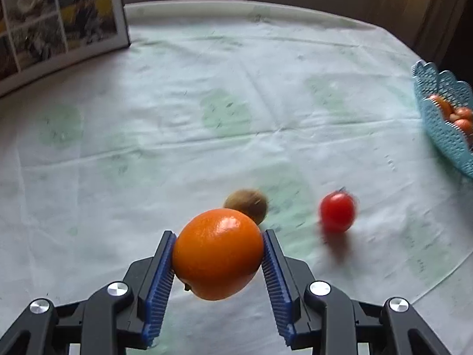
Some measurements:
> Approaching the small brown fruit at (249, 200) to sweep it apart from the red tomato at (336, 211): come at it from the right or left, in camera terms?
Right
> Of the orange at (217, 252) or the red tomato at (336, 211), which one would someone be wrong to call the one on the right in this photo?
The orange
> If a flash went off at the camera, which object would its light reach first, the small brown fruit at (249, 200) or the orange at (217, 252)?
The orange
